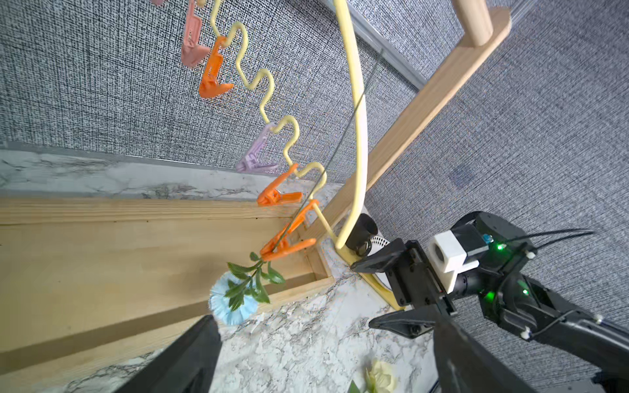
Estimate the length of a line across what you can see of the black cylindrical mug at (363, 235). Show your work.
Real span ≈ 11.6 cm
Opposite edges: (355, 251), (372, 219)
Span in pixels = sqrt((372 - 355)^2 + (251 - 219)^2) = 36 px
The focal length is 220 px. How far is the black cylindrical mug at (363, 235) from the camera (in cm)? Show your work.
Distance from the camera = focal length * real span / span in pixels = 220 * 11.6 / 36 = 70.9 cm
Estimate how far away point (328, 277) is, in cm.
54.2
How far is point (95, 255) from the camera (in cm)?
35.3
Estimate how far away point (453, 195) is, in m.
0.79
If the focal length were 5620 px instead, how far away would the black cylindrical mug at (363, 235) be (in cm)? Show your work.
Distance from the camera = focal length * real span / span in pixels = 5620 * 11.6 / 36 = 1810.9 cm
